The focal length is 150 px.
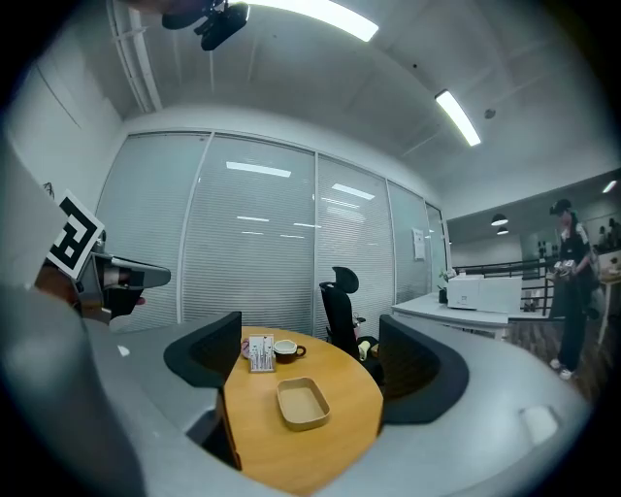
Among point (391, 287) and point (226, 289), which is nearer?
point (226, 289)

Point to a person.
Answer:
[571, 283]

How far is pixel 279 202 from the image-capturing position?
1.206 meters

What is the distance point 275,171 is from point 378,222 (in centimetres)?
123.8

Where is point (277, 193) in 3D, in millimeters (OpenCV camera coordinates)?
(-277, -459, 1208)

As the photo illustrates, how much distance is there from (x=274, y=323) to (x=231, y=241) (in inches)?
28.23

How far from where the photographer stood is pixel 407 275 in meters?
1.683

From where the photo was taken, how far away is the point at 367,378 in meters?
0.379

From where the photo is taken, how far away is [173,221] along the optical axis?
2.877ft

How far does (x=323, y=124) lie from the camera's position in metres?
1.518

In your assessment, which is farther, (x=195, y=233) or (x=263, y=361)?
(x=195, y=233)

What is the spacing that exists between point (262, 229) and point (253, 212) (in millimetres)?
160

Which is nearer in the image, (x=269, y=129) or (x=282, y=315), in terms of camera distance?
(x=282, y=315)

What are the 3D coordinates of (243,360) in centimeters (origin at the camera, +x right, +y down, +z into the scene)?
(-26.3, 45.2, 47.0)

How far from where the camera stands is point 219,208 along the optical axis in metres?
1.028

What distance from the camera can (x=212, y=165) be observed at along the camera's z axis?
1031 millimetres

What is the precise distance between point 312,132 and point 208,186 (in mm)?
1271

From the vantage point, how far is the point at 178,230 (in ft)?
2.908
